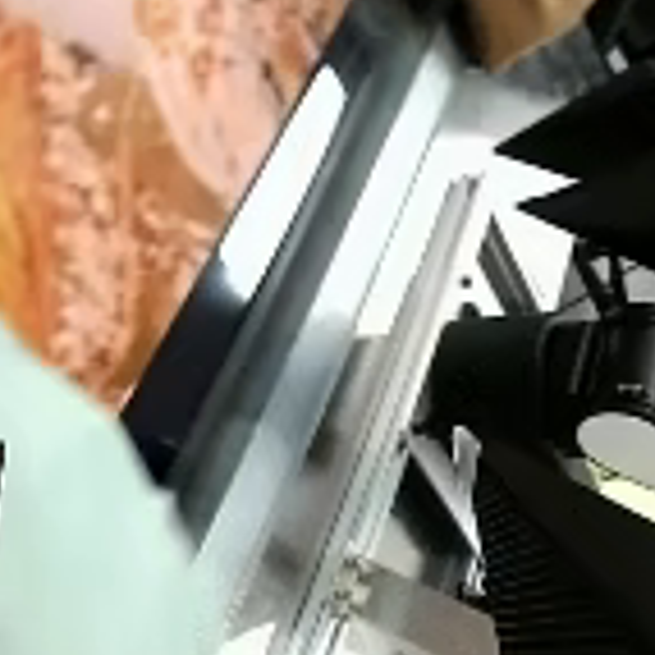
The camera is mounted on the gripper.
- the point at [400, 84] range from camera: 76 cm
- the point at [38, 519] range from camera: 46 cm
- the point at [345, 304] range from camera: 66 cm
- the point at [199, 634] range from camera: 52 cm
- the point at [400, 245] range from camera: 73 cm
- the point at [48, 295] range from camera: 48 cm
